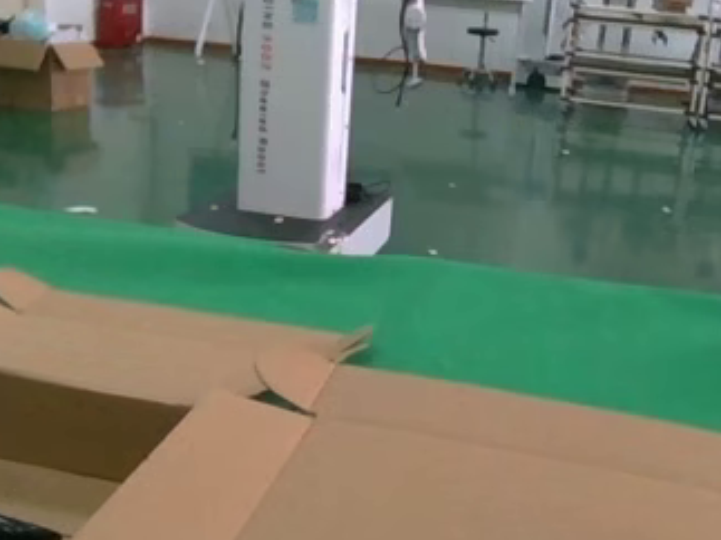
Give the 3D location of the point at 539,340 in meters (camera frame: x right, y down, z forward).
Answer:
(0.140, 0.055, 0.676)

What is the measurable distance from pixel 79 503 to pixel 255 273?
34.6 centimetres

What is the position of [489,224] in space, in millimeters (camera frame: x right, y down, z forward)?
(553, -196, 3679)

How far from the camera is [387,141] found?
493.6 cm

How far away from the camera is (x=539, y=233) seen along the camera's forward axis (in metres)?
3.62

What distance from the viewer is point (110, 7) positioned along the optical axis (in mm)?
6985

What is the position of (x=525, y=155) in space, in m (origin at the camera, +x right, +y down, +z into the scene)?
(0.936, -0.651, 4.860)

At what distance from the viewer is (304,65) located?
2521 millimetres

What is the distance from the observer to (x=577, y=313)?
0.73 metres

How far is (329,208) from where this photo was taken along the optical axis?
2.67 metres

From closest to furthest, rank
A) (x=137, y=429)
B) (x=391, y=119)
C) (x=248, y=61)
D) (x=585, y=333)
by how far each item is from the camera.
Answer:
(x=137, y=429) → (x=585, y=333) → (x=248, y=61) → (x=391, y=119)

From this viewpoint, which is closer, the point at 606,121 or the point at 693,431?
the point at 693,431

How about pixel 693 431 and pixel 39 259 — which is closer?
pixel 693 431

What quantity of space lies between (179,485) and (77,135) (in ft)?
15.46

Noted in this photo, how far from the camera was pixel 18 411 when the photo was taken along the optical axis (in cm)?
48.0

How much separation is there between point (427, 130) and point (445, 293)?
458.6 centimetres

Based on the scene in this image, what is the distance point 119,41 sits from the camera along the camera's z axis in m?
7.24

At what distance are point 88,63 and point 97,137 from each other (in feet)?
3.31

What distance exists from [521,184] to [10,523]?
13.386ft

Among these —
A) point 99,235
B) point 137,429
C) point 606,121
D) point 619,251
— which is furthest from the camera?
point 606,121

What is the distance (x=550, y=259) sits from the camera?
3.31 metres

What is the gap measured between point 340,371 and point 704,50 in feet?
20.24

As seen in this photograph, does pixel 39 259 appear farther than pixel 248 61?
No
